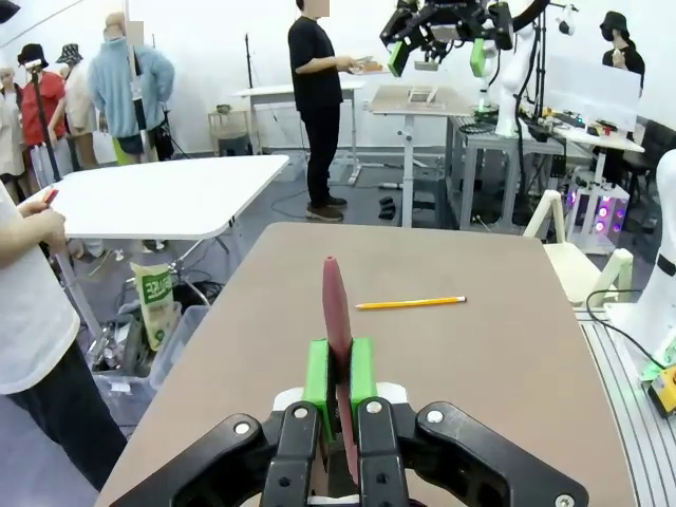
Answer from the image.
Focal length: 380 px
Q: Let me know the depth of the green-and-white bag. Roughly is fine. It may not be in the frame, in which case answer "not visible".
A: 1.7 m
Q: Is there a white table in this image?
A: Yes
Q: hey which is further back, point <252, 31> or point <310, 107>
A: Point <252, 31>
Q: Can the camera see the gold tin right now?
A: No
